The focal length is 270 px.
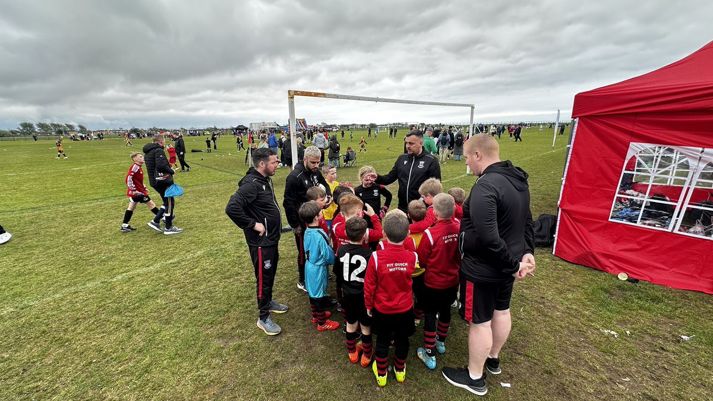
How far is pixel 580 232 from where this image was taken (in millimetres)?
4777

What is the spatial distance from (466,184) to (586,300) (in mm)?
7425

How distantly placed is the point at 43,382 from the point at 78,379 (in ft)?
1.02

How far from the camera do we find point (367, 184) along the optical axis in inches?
171

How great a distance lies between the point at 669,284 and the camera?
13.2 ft

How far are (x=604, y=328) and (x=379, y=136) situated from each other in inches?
1817

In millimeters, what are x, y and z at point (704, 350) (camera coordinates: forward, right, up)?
(2932, 3722, -1605)

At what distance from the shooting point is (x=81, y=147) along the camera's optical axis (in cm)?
3541

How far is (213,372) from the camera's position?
282cm

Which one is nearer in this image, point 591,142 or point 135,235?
point 591,142

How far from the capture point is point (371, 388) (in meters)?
2.64

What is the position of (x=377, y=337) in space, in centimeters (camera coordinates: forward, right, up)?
(258, 20, -129)

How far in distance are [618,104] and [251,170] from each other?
210 inches

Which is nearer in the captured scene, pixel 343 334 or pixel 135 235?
pixel 343 334

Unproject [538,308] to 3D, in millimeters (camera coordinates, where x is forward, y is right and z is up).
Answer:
(3703, 2449, -1459)

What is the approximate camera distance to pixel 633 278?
4227mm

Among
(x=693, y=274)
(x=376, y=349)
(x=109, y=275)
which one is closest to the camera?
(x=376, y=349)

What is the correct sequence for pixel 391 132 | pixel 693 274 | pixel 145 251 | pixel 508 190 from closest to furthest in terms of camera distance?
pixel 508 190 → pixel 693 274 → pixel 145 251 → pixel 391 132

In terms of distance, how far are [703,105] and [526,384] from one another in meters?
4.19

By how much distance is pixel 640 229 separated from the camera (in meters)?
4.30

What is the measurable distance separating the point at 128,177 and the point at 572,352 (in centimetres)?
831

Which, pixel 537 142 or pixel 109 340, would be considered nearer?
pixel 109 340

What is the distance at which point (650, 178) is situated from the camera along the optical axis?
14.2 ft
